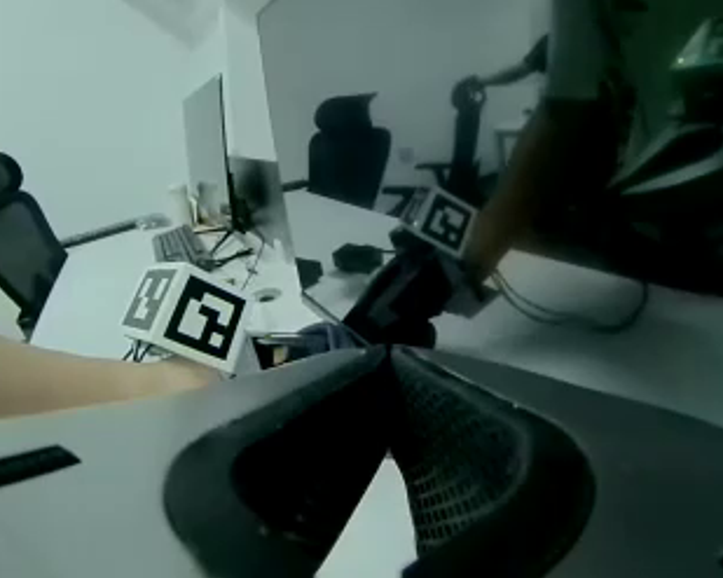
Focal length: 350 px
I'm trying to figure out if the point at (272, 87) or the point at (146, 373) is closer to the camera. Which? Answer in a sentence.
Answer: From the camera's viewpoint, the closer of the point at (272, 87) and the point at (146, 373) is the point at (146, 373).
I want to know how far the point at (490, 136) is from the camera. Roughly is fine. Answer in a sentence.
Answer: From where the picture was taken, the point at (490, 136) is about 0.15 m away.
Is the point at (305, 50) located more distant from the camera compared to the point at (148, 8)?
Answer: Nope
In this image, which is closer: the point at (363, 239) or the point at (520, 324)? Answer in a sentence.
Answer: From the camera's viewpoint, the closer of the point at (363, 239) and the point at (520, 324) is the point at (520, 324).
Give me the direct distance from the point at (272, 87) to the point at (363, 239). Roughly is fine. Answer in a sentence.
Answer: The point at (272, 87) and the point at (363, 239) sit about 0.21 m from each other.
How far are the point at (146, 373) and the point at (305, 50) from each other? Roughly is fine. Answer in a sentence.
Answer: A straight line from the point at (146, 373) to the point at (305, 50) would be 0.29 m long.
